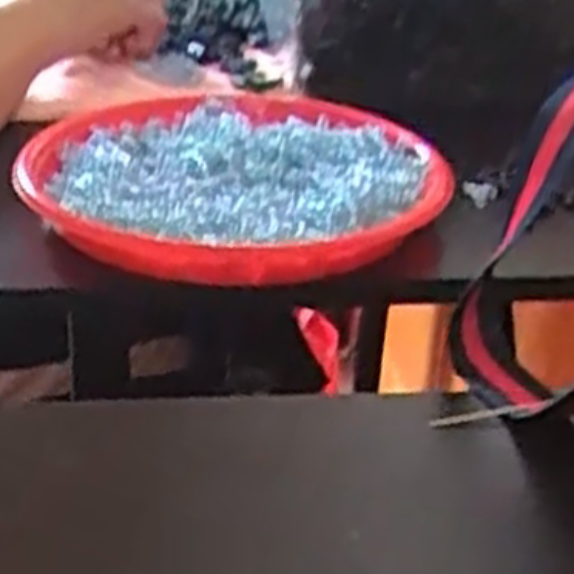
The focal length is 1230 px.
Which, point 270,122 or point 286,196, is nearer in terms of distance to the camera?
point 286,196

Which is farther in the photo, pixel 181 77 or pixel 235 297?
pixel 181 77

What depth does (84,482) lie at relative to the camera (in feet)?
1.620

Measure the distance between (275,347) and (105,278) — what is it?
9.7 centimetres

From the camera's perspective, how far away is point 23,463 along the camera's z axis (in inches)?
19.31

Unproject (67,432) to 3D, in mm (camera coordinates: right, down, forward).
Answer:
(-90, 60, 500)

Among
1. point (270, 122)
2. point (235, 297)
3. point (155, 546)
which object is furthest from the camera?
point (270, 122)

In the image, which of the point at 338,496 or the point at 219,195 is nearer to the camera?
the point at 338,496

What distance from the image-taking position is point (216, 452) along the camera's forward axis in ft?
1.683

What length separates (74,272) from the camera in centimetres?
65.1

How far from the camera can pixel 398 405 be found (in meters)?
0.532

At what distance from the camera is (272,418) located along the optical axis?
52.6 centimetres

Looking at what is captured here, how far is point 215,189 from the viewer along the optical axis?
2.352 feet

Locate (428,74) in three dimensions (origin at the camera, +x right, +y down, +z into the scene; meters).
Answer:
(0.099, -0.150, 0.899)

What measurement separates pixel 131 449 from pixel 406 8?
18.92 inches

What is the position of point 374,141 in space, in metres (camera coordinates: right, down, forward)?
(0.053, -0.089, 0.771)

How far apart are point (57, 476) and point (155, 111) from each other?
375mm

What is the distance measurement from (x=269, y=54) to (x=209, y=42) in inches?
1.97

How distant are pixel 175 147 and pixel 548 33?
297 mm

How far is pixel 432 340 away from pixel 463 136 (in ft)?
1.062

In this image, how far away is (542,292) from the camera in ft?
2.182

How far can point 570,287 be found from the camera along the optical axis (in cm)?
67.8

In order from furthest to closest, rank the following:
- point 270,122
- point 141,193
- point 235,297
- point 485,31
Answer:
point 485,31
point 270,122
point 141,193
point 235,297
